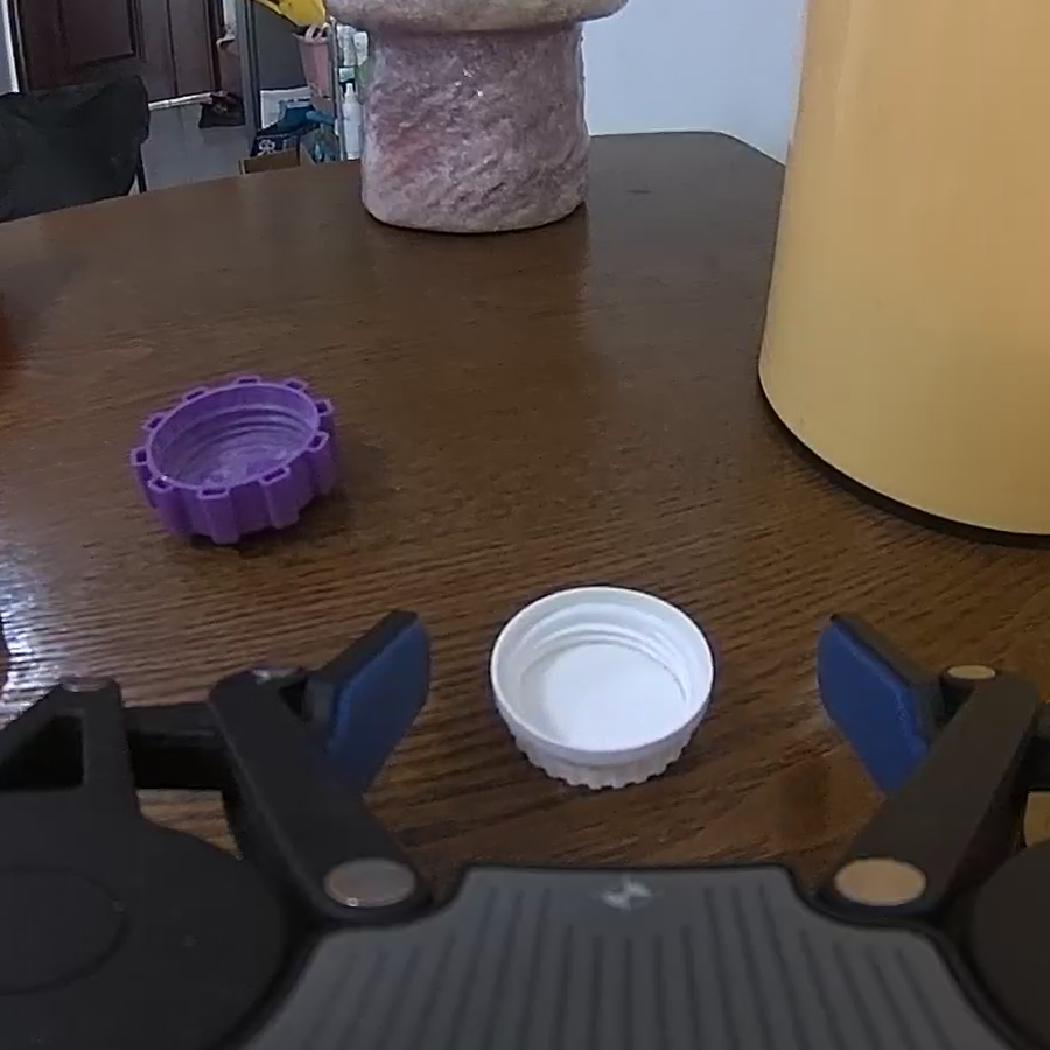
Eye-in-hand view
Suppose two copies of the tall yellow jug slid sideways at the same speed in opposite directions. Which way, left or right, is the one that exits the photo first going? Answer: right
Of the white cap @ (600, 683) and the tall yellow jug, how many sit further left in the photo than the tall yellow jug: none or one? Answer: one
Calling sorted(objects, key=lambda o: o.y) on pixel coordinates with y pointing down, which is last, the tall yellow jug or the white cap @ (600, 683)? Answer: the white cap
